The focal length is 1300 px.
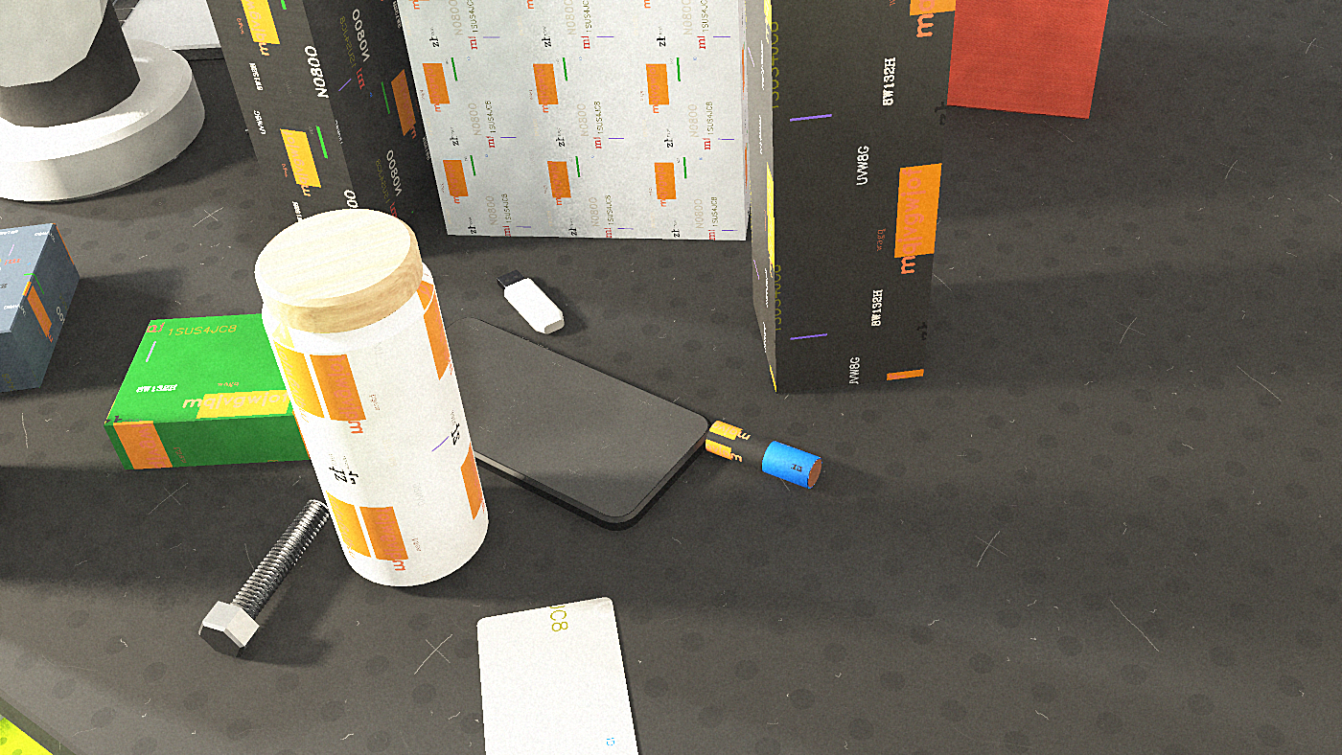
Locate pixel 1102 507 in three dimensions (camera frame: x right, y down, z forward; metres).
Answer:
(0.179, 0.054, 0.540)

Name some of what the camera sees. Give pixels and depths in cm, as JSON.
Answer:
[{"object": "battery", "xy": [763, 454], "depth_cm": 55.8}, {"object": "bolt", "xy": [242, 610], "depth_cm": 50.6}]

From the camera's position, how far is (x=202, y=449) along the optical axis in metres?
0.585

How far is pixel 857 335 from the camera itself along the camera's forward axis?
585mm

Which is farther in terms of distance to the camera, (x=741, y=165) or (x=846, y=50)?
(x=741, y=165)

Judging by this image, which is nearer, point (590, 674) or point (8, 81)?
point (590, 674)

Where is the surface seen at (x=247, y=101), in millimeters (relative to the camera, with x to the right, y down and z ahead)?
(-212, -139, 654)

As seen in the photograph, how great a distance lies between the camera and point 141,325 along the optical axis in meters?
0.674

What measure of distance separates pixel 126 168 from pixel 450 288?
235 mm

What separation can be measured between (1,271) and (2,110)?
0.543 ft

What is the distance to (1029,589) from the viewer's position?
1.677 ft

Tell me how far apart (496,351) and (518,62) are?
0.142 metres

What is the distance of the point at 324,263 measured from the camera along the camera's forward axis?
44.7 cm

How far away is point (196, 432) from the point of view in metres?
0.578

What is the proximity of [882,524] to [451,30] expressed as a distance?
31.4 cm

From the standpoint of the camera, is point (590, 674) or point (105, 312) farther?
point (105, 312)

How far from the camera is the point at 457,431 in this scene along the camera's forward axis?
49.9cm

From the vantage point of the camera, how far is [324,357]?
0.444m
